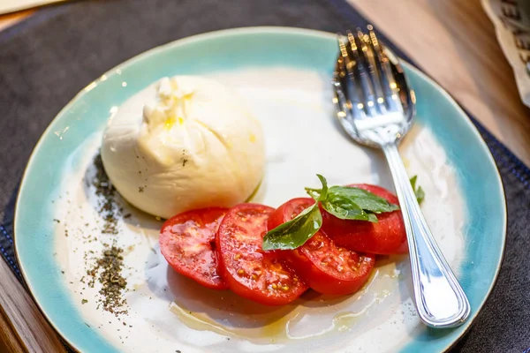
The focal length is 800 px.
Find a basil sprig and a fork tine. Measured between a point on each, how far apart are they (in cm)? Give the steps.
Basil sprig: at (333, 206), depth: about 40.5 cm
Fork tine: at (385, 73), depth: about 48.7 cm
Offset across the image: about 8.7 cm
Depth offset = 48.7 - 40.5 = 8.2 cm
Straight-line distance = sqrt(offset across the image^2 + depth offset^2) = sqrt(8.7^2 + 8.2^2) = 12.0 cm
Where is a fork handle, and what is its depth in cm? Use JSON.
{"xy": [427, 257], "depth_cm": 39.9}
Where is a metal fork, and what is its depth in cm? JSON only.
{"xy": [385, 126], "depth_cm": 46.9}
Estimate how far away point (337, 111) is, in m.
0.486
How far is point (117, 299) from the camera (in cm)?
41.3
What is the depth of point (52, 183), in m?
0.454
